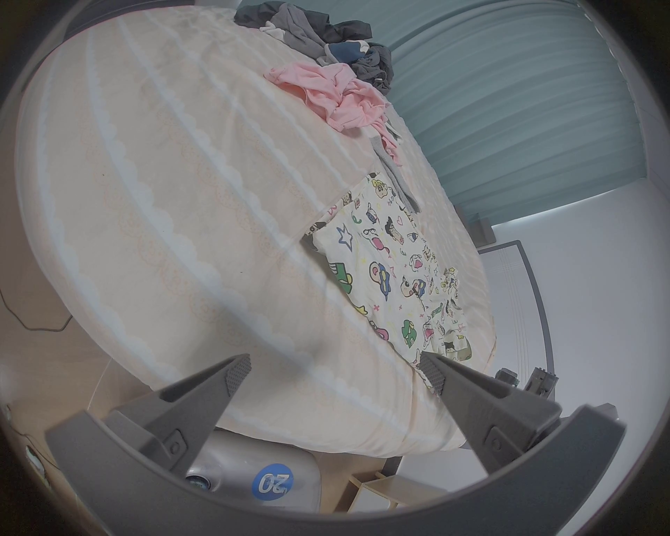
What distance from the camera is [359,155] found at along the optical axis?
335mm

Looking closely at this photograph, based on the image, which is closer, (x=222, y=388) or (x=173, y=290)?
(x=222, y=388)

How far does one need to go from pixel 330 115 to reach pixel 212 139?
23.3 centimetres

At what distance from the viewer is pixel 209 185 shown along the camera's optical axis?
0.13 metres

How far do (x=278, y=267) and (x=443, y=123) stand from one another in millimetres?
1603

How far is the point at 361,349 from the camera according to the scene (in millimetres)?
214

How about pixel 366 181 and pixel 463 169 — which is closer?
pixel 366 181

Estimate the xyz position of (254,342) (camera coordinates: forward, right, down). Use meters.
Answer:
(0.135, -0.065, 0.061)

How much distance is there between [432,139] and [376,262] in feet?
4.94

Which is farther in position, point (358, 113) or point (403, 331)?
point (358, 113)

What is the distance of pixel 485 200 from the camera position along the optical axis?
1.30 m

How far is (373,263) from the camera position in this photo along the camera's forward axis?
21.7 centimetres

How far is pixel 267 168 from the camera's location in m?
0.18

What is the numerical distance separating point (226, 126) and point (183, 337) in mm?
215

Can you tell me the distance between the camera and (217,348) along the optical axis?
0.12 meters

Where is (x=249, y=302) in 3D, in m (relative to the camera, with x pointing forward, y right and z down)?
(0.140, -0.070, 0.028)

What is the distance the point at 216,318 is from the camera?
12.0 cm

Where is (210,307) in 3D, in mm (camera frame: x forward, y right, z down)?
(119, -93, 30)

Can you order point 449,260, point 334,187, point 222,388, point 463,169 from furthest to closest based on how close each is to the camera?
point 463,169 → point 449,260 → point 334,187 → point 222,388

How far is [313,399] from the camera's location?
15.6 centimetres

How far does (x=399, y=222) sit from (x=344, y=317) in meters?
0.26

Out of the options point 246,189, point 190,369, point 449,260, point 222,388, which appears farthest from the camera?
point 449,260

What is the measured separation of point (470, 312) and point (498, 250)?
1085mm
